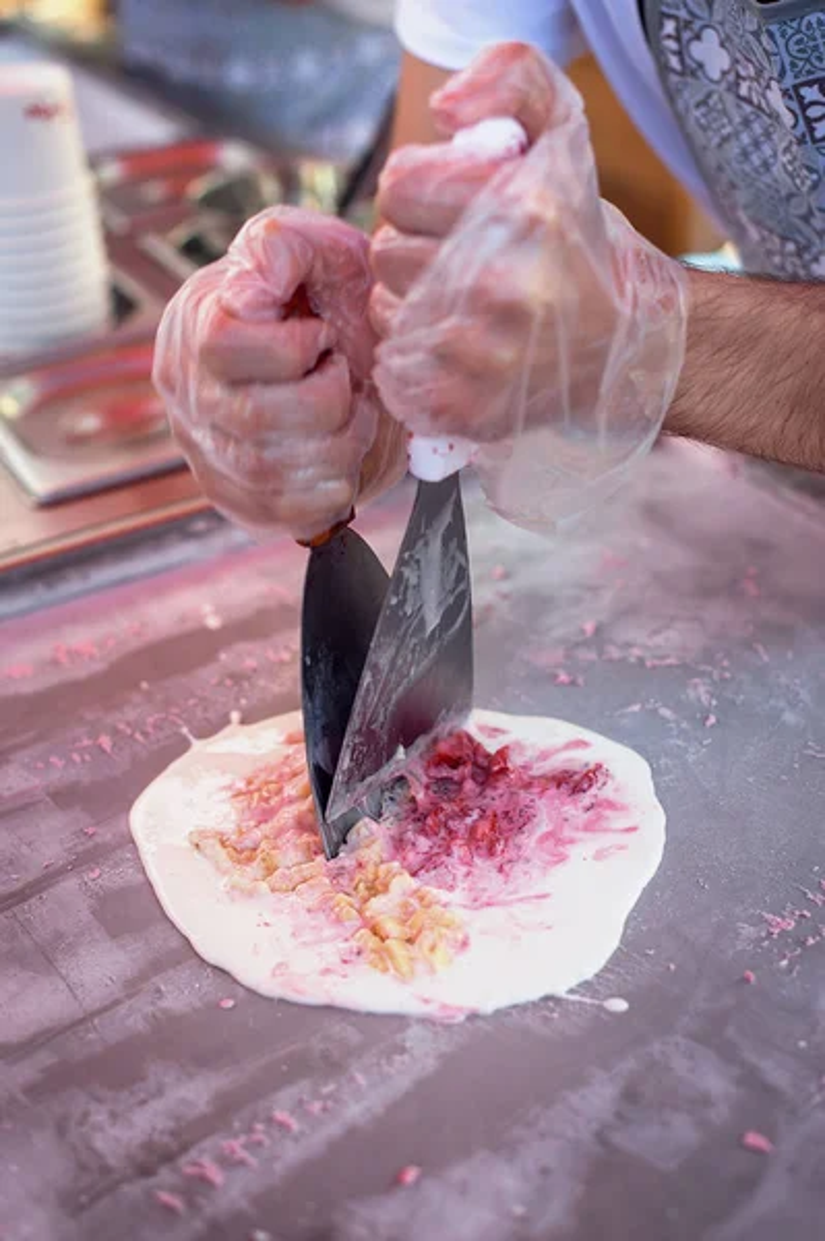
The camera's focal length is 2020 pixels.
Q: Could you estimate how far the ice cream scraper near [418, 609] is from the camera?
A: About 642 millimeters
Q: Distance of the spatula handle near [457, 447] from the lens?
A: About 601 millimeters
Q: From this vantage point, how far off is the white ice cream base?
A: About 614 millimeters
Q: how far is the white ice cream base near [499, 935] from the spatula handle near [457, 447] in real life
A: About 148 millimeters
Q: What is the depth value of the crushed strawberry?
A: About 656 millimeters
Q: If I'm looking through this camera, how far away is the plastic glove near [524, 300]?
A: About 564 millimeters
Q: Give me the depth of the surface at [546, 296].
A: About 568 millimeters
